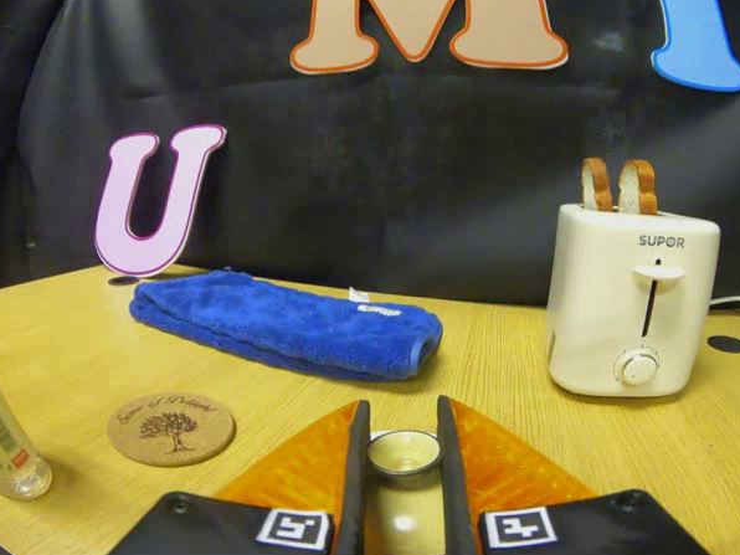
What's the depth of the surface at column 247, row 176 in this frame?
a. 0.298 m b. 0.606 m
b
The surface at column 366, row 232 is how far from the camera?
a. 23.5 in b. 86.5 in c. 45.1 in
a
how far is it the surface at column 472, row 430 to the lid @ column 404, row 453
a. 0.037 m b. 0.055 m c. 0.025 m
c
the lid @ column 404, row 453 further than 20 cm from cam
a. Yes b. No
b
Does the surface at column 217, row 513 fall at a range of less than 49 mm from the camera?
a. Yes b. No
b
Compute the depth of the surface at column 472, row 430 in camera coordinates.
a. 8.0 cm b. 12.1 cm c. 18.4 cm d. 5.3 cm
b
